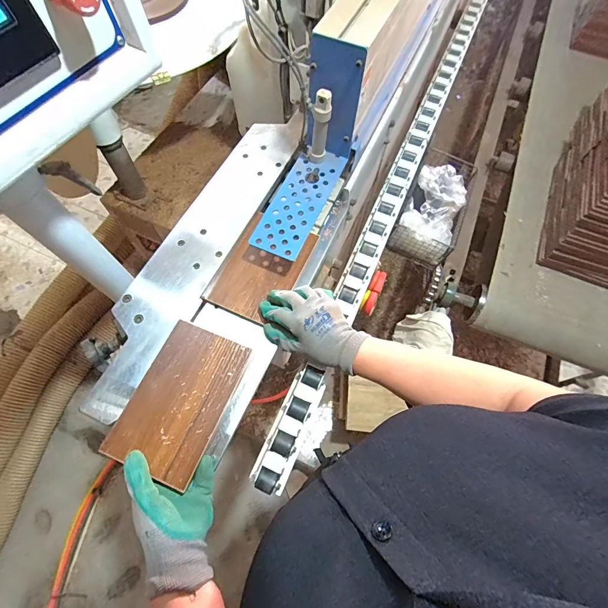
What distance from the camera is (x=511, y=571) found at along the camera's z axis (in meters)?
0.166

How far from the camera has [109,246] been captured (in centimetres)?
147.8

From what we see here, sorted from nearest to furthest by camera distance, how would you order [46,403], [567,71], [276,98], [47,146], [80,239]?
[47,146] < [80,239] < [276,98] < [567,71] < [46,403]

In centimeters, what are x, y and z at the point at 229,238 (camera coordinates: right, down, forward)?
(-12.4, -10.9, 55.9)

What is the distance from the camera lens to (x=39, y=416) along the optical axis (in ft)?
4.351

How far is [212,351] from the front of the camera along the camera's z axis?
1.511ft

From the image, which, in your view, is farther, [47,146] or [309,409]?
[309,409]

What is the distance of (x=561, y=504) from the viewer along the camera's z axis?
0.180 metres

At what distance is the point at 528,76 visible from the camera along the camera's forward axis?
1070 millimetres

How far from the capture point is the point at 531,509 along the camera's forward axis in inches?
7.20

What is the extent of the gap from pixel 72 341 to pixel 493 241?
1.628 m

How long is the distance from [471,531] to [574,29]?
1.564 meters

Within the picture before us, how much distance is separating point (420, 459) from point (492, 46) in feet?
8.122

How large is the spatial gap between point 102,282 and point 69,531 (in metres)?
1.225

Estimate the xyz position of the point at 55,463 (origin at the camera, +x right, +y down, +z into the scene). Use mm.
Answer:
(-992, 636, 1341)

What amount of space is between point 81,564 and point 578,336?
1724mm

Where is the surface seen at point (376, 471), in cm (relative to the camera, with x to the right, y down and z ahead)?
(5.3, 12.2, 24.5)

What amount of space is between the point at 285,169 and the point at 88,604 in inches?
60.30

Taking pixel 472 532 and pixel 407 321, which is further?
pixel 407 321

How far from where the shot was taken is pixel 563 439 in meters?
0.218

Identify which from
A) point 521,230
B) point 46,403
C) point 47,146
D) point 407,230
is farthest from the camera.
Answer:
point 46,403

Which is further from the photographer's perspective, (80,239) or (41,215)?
(80,239)

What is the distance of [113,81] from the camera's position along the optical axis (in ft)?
1.202
